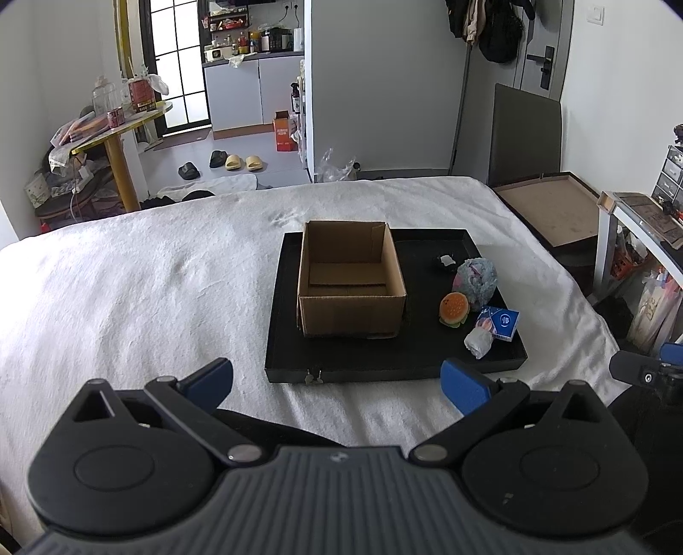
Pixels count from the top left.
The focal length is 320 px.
The direct distance between the fluffy blue-pink plush at <477, 277> and the burger toy at <455, 309> works out to 2.8 in.
From the look of it, the white blanket at <150, 298> is 21.1 in from the camera.
When the brown board at <555, 208> and the burger toy at <455, 309> are compared by distance to the camera, the closer is the burger toy.
Of the cluttered yellow table at <115, 132> and the black tray at <342, 372>, nearest the camera position is the black tray.
The camera sees the fluffy blue-pink plush at <477, 277> at a depth of 19.3 in.
